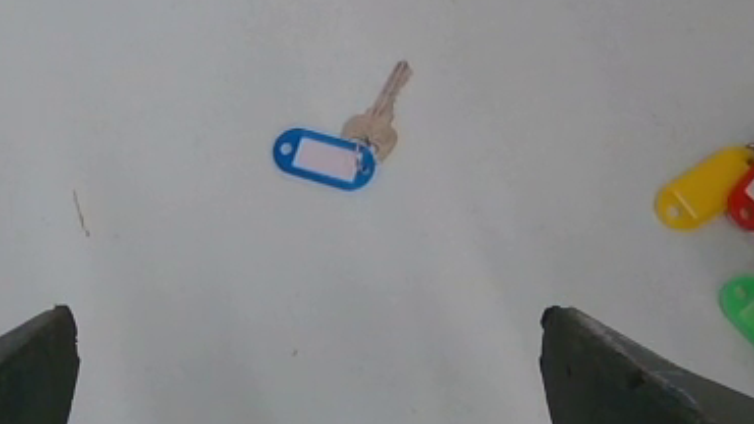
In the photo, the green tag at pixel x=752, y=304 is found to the right of the gripper.
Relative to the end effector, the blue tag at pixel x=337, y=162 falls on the right.
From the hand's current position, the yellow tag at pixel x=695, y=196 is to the right.
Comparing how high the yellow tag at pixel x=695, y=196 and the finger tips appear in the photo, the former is higher.
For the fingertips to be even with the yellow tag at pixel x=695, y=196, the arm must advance 0.145 m.
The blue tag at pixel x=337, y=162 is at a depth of 0.364 m.
